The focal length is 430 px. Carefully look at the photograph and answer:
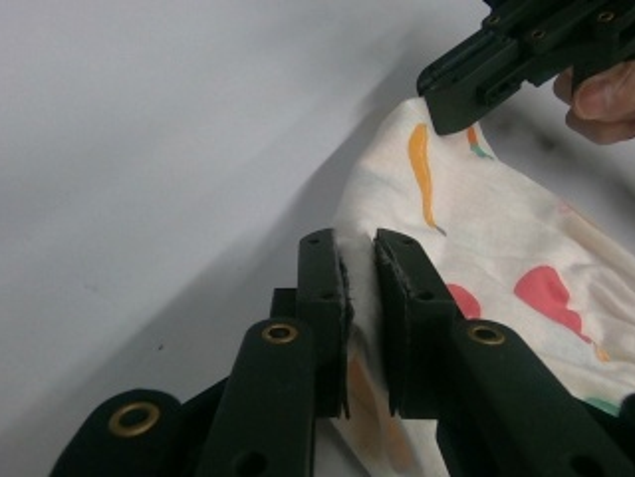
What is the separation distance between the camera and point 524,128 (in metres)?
0.261

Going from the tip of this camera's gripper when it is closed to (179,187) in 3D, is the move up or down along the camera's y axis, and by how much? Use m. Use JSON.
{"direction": "up", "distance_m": 0.021}

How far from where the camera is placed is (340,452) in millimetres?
90

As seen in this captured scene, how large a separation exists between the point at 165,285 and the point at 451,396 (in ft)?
0.239

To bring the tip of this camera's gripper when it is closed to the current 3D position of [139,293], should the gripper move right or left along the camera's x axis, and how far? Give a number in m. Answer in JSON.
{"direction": "left", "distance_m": 0.053}

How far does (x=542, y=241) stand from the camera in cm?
16.8

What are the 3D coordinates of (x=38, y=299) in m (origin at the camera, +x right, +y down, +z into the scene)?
(-0.061, 0.013, 0.093)

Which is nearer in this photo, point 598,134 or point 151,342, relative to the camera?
point 151,342

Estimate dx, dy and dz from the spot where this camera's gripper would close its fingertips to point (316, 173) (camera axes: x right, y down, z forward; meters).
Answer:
(-0.011, -0.030, 0.042)

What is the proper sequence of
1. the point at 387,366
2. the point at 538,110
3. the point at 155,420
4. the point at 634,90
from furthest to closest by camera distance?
1. the point at 538,110
2. the point at 634,90
3. the point at 387,366
4. the point at 155,420

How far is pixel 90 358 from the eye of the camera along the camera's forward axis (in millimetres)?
92

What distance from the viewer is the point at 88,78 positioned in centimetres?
13.0

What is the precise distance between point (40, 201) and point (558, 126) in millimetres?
304

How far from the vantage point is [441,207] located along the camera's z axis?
0.161 m

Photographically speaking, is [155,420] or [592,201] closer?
[155,420]

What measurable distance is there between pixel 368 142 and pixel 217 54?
6.8 cm

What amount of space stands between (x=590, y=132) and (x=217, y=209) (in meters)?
0.209

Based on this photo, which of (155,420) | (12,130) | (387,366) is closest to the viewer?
(155,420)

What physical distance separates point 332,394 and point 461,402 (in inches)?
0.89

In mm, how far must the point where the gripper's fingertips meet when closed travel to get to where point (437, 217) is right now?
56

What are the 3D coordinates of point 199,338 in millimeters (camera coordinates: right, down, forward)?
(-29, 25, 106)

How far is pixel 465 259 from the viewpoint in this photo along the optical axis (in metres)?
0.150

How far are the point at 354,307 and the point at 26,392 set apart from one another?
67 mm

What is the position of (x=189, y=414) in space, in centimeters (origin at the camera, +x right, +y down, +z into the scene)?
(-1.8, 2.5, 6.1)

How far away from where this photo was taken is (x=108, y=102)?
129 mm

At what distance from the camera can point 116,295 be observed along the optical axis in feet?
0.334

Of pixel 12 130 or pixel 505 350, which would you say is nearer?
pixel 505 350
